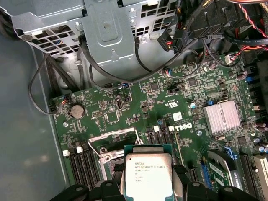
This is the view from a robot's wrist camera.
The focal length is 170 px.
Hey, how wide's the finned heatsink at pixel (221, 117)?
A: 4.7 centimetres
B: 1.8 centimetres
C: 2.9 centimetres
Answer: A
Give me the range from the camera to the cpu at pixel (149, 176).
A: 14.6 centimetres
B: 24.6 centimetres
Answer: A
Can you tell me whether the finned heatsink at pixel (221, 117) or the metal drive cage at pixel (113, 38) is closer to the camera?
A: the finned heatsink
B: the metal drive cage
Answer: B
